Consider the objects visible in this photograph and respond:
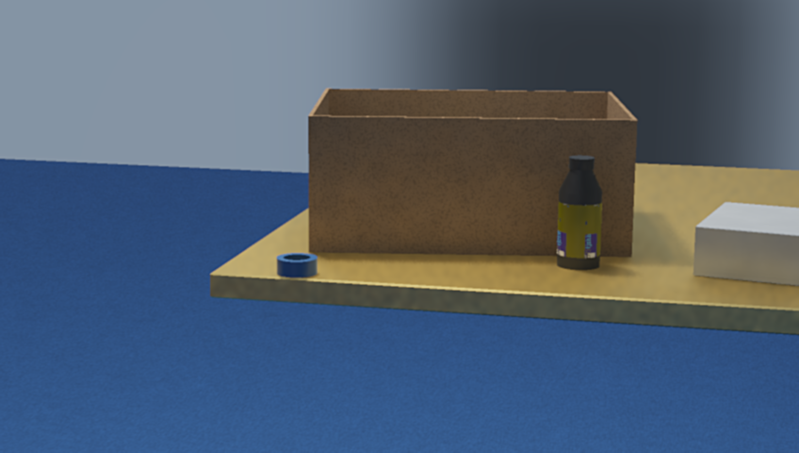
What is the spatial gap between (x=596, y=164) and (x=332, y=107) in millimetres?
454

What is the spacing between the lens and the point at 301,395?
366.3 cm

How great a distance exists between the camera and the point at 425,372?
3859 millimetres

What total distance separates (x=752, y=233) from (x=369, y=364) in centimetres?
220.0

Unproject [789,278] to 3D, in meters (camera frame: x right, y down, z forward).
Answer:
(0.446, 0.060, 1.791)

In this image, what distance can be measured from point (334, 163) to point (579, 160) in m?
0.30

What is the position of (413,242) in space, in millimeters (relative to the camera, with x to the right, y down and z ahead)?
(17, 19, 1934)

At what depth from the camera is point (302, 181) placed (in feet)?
21.42

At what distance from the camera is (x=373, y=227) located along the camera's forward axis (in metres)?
1.93

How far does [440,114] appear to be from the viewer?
2.20 m

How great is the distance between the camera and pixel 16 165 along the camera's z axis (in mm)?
6864

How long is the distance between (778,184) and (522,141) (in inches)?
27.91

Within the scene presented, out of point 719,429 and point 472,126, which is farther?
point 719,429

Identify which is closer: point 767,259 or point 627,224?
point 767,259

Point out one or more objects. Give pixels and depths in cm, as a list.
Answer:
- bottle (579, 217): 184.4 cm

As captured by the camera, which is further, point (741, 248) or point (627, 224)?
point (627, 224)

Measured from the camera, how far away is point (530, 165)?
1911 millimetres

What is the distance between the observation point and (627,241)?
1927mm
